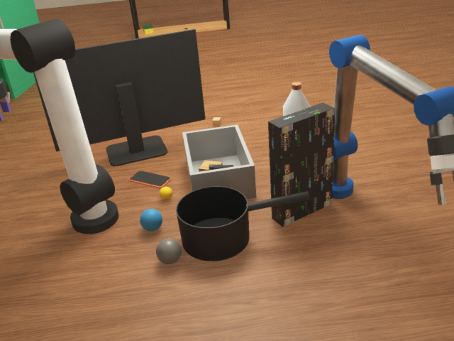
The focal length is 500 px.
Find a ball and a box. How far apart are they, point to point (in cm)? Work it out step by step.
Ball: pixel (169, 251), depth ≈ 132.1 cm
Box: pixel (301, 160), depth ≈ 139.1 cm
Difference across the image ≈ 43.3 cm
Depth difference = 139.1 - 132.1 = 7.0 cm
Distance = sqrt(difference across the image^2 + depth difference^2) = sqrt(43.3^2 + 7.0^2) = 43.9 cm
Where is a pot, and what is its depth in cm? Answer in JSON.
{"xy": [217, 214], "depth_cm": 151.2}
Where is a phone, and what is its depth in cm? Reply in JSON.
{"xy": [150, 179], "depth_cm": 173.5}
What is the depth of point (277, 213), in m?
1.462
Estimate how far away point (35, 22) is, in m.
2.708
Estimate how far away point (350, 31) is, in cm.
305.8
